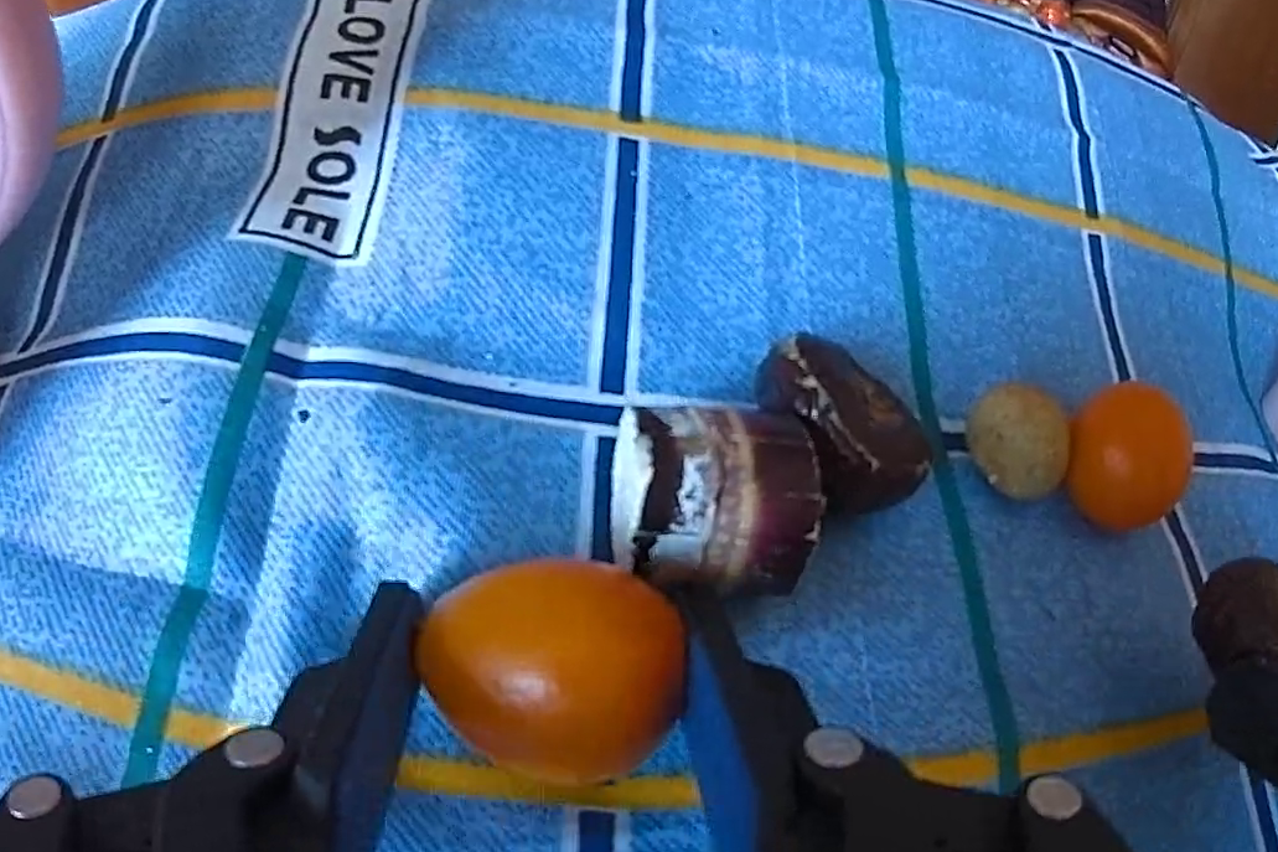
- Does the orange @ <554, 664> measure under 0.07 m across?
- Yes.
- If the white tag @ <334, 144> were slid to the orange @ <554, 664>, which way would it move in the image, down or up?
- Down.
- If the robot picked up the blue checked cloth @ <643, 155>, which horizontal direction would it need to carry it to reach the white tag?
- Left.
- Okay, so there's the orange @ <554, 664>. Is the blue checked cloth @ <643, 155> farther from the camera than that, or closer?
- Farther.
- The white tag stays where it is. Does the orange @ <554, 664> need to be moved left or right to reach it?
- Left.
